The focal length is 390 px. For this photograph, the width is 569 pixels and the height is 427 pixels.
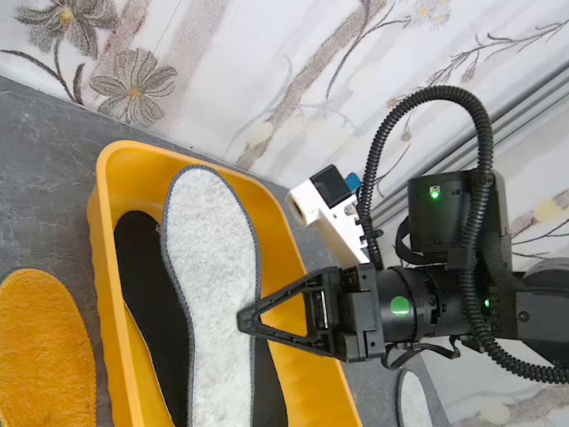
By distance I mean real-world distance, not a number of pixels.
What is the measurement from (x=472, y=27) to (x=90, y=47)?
52.5 cm

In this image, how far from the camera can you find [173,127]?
0.565 meters

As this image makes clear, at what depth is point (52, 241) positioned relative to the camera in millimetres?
333

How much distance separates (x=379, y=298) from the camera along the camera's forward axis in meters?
0.302

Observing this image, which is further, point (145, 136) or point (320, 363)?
point (145, 136)

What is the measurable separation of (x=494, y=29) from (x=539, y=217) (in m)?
0.317

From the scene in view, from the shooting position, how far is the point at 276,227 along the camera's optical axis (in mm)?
496

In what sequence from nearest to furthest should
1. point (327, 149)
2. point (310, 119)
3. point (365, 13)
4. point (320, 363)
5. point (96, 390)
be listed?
point (96, 390)
point (320, 363)
point (365, 13)
point (310, 119)
point (327, 149)

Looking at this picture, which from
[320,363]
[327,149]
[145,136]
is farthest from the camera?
[327,149]

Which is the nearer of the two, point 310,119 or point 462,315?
point 462,315

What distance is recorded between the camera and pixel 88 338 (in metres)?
0.303

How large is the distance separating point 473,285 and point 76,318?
12.34 inches

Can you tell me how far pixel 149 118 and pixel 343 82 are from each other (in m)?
0.290

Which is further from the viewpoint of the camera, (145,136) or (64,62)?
(145,136)

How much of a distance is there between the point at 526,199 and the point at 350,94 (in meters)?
0.393

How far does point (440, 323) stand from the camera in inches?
11.98

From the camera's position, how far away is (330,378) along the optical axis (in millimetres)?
415

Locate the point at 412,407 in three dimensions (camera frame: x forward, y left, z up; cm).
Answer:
(60.8, -19.5, -28.2)

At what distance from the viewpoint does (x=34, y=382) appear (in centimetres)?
25.6

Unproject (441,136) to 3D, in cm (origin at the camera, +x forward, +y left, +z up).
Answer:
(81.5, -29.2, 13.2)

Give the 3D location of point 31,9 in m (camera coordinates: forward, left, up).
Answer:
(0.395, 0.260, 0.194)

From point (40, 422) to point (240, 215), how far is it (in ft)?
0.700

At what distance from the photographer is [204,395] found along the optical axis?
0.285 metres
